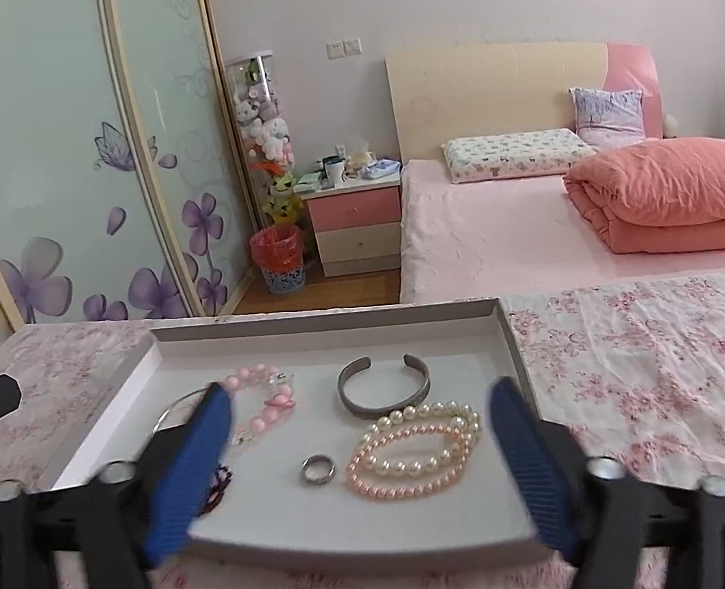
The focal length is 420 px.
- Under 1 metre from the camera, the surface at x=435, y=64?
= no
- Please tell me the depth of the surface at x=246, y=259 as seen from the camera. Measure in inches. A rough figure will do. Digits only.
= 88
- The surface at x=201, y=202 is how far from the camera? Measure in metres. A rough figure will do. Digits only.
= 1.79
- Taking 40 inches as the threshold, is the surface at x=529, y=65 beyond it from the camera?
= yes
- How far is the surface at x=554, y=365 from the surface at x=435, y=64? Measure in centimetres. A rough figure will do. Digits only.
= 194
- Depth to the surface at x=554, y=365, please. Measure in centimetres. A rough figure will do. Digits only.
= 29
